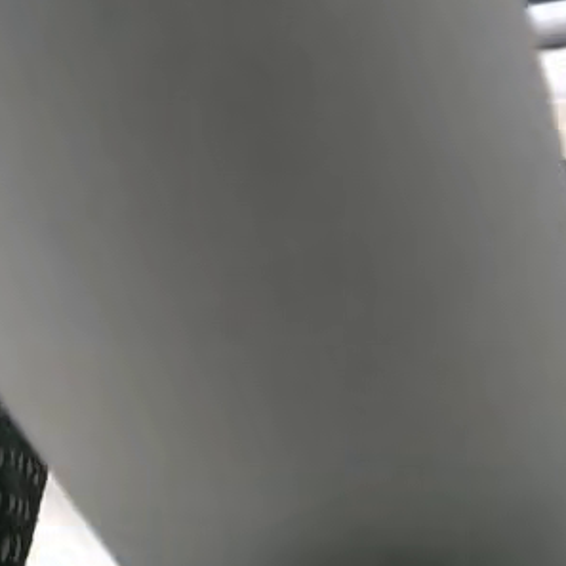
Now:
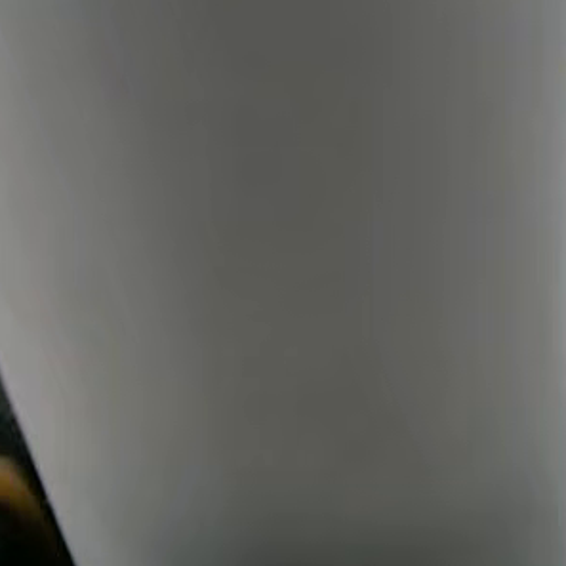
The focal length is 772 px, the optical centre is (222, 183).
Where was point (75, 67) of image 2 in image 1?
out of view
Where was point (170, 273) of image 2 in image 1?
out of view
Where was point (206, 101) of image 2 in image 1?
out of view
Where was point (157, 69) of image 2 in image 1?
out of view
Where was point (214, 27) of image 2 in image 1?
out of view
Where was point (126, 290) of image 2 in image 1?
out of view
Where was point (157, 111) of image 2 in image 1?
out of view
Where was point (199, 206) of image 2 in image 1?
out of view
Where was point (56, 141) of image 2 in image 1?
out of view
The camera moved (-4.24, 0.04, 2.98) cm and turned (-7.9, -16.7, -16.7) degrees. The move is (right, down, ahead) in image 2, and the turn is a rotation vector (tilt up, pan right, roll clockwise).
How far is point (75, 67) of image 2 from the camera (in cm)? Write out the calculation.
Match in image 1: out of view, so can't triangulate
Depth by eye ≈ 4.9 cm
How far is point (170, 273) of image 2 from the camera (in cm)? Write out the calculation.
Match in image 1: out of view, so can't triangulate
Depth by eye ≈ 5.5 cm
